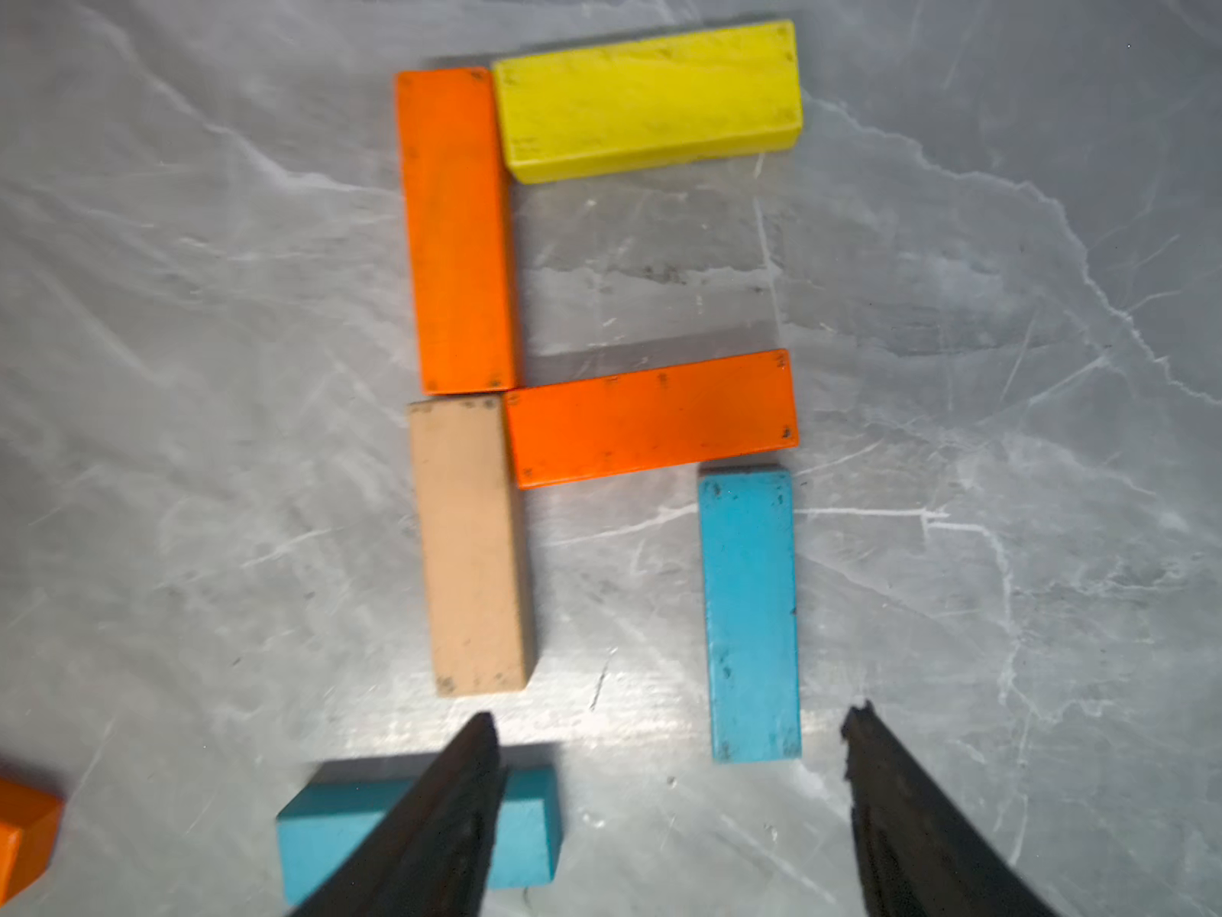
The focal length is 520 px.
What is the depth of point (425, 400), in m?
0.18
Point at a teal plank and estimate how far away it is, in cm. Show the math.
Location: (752, 617)
Opposite edges: (744, 467), (759, 761)
Apparent size = √((759 − 744)² + (761 − 467)²) = 294 px
Physical size ≈ 9.1 cm
Distance = focal length × physical size / apparent size = 520 × 9.1 / 294 = 16.1 cm
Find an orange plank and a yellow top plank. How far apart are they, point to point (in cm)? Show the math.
Orange plank: at (454, 199), depth ≈ 15.6 cm
Yellow top plank: at (643, 98), depth ≈ 15.4 cm
Offset across the image ≈ 6.4 cm
Depth offset = 15.6 − 15.4 = 0.2 cm
Distance = √(offset across the image² + depth offset²) = √(6.4² + 0.2²) = 6.4 cm
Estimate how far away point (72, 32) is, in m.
0.17
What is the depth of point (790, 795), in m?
0.19
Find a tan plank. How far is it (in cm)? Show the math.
Location: (475, 557)
Opposite edges: (457, 397), (489, 693)
Apparent size = √((489 − 457)² + (693 − 397)²) = 298 px
Physical size ≈ 9.0 cm
Distance = focal length × physical size / apparent size = 520 × 9.0 / 298 = 15.7 cm
